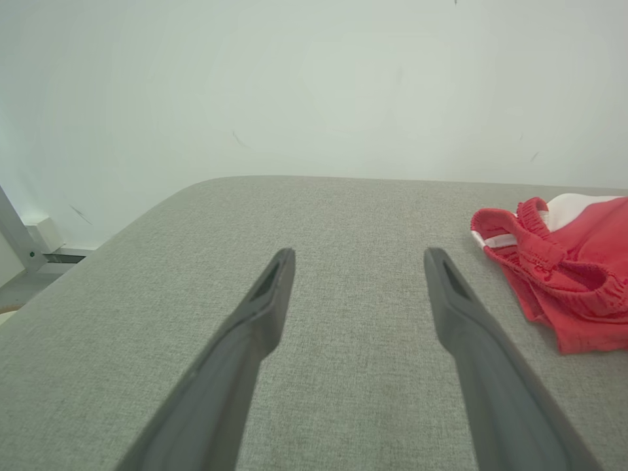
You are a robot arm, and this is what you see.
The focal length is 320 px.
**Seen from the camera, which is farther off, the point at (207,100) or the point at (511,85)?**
I think the point at (207,100).

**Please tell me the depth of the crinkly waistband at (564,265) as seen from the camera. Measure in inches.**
Close to 7.9 inches.

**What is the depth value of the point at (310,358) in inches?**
Maybe 8.4 inches.

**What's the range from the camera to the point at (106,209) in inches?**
Roughly 32.7 inches.

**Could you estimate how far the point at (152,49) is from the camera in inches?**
Around 24.7 inches.

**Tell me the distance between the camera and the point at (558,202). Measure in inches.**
The depth is 10.5 inches.

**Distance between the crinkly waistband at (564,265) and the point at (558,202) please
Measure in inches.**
Best guess: 3.8 inches.

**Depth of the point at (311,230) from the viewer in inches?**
I'd say 13.4 inches.

